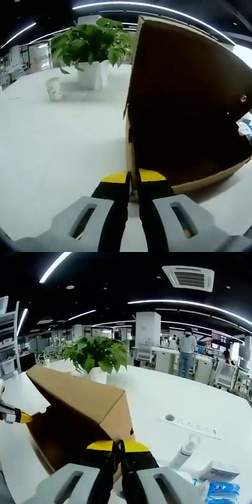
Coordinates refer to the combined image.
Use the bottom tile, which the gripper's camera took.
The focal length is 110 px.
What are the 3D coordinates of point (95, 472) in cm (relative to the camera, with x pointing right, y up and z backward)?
(-1.8, -5.6, -4.7)

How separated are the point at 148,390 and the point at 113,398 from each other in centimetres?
56.0

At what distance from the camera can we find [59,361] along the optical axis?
4.709ft

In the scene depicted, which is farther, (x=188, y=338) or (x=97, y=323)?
(x=97, y=323)

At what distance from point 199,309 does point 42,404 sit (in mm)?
5579

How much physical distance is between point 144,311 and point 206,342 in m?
3.78

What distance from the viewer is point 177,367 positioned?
10.733 feet

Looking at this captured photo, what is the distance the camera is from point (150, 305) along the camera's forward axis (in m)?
4.17

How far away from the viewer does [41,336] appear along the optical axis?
4.68 metres

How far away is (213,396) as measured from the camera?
0.57 m

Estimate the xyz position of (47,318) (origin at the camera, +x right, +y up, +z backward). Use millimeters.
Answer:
(-3853, 3151, -3967)

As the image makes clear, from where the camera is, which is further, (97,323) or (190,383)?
(97,323)

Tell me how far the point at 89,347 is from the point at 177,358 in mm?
3198

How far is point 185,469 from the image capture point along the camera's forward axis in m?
0.19

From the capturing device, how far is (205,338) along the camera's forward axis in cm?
481.0

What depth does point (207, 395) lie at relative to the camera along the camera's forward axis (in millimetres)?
585

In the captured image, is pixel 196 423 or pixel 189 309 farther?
pixel 189 309
